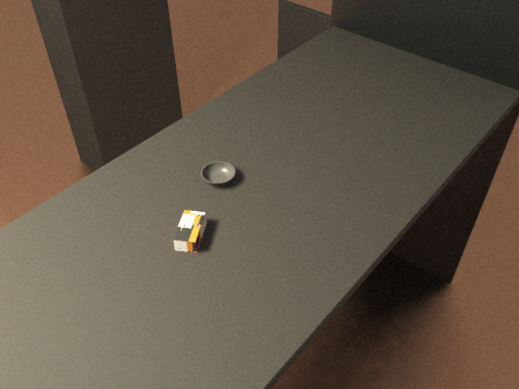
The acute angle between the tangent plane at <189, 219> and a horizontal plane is 0°.
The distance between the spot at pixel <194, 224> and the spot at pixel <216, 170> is 21.7 cm.
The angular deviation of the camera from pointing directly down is 48°.
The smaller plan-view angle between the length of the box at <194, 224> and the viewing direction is 10°.
